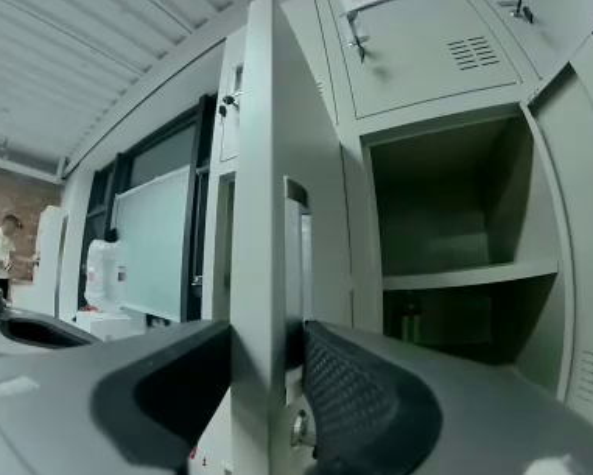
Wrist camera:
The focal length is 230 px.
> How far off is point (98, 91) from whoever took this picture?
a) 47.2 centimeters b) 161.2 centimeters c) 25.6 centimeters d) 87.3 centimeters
b)
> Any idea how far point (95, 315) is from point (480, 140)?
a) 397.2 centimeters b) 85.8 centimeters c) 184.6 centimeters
c)
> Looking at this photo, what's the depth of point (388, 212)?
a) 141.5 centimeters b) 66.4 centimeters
b)
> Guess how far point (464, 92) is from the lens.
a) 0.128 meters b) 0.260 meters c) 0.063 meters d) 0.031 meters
b)
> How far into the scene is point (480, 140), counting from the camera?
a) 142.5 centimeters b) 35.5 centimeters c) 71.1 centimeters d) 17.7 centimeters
b)
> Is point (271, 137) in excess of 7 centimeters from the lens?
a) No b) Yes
b)
